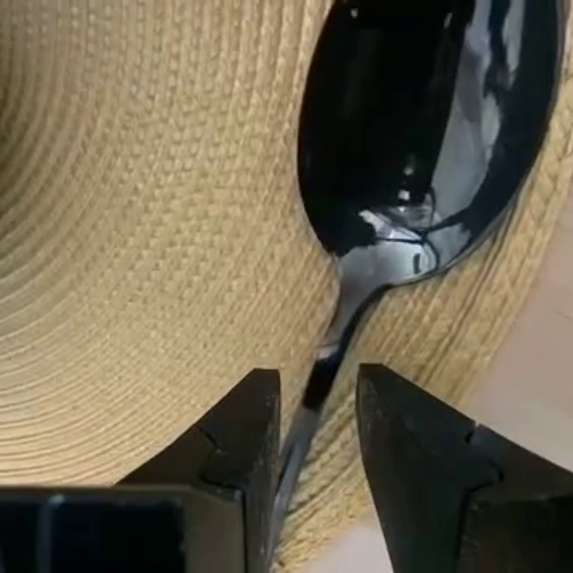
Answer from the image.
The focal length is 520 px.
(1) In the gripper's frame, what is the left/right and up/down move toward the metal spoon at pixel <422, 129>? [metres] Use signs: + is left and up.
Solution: -0.019, 0.050
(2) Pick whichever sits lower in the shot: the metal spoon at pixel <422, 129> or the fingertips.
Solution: the fingertips
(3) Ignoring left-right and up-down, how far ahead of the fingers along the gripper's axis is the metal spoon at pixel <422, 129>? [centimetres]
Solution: 1.0
